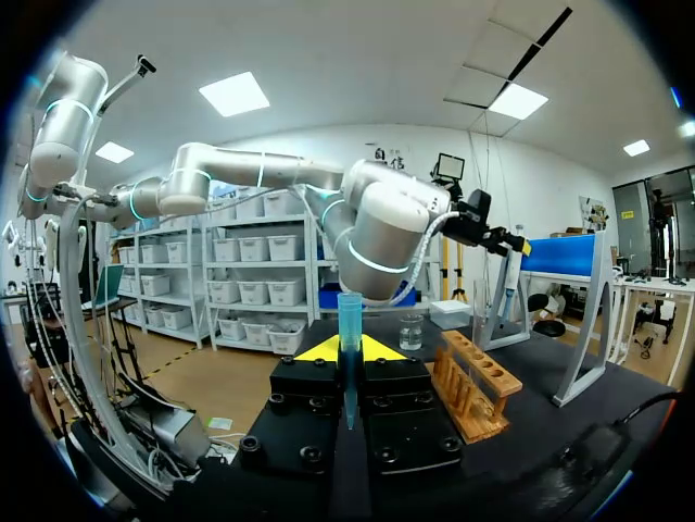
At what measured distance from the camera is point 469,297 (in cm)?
248.9

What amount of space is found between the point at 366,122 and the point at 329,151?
2.013 feet

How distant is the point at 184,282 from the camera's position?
2545 mm

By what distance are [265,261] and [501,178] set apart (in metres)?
3.085

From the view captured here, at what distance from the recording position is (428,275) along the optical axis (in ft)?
7.910

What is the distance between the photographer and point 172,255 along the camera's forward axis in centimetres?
202.7

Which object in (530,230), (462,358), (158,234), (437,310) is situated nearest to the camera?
(462,358)

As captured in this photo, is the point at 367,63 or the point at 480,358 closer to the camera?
the point at 480,358

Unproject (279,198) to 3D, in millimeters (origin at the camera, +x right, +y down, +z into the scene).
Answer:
(-680, -518, 2037)

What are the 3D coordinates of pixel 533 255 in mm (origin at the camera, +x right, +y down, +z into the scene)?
(379, 3, 368)

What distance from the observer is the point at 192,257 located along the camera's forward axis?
2206 mm

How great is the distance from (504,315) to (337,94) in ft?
7.921

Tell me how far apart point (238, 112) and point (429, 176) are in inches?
92.98

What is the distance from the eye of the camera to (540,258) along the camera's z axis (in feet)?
1.135

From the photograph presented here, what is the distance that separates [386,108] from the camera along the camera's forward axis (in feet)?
7.297

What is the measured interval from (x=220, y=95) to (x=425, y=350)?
2.595 m

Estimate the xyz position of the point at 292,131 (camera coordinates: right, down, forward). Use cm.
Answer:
(-76.7, -158.2, 259.2)

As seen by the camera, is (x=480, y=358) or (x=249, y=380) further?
(x=249, y=380)

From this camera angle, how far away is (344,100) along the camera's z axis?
6.830ft

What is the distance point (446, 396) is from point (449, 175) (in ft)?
6.151

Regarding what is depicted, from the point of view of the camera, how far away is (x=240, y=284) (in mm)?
2041

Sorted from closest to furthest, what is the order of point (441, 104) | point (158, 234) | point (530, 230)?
point (441, 104)
point (158, 234)
point (530, 230)

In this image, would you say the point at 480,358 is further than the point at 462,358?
No
